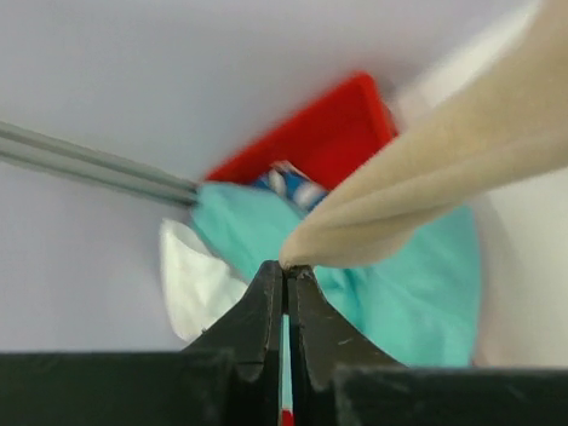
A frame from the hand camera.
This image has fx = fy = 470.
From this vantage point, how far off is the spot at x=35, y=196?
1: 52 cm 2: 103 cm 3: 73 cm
1: 52 cm
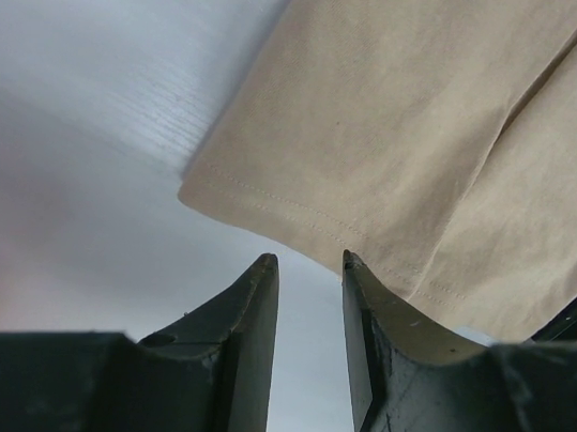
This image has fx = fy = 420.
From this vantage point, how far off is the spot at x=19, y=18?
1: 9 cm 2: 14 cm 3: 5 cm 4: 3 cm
2: 14 cm
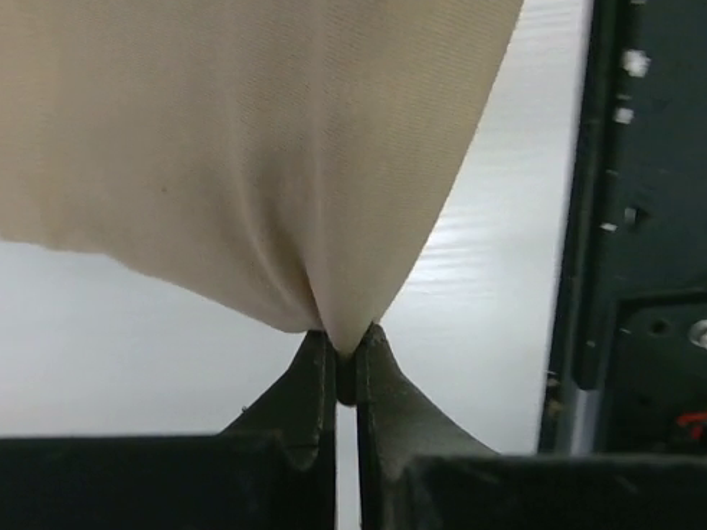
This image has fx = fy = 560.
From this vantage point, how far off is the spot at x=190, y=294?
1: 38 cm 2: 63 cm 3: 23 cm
3: 23 cm
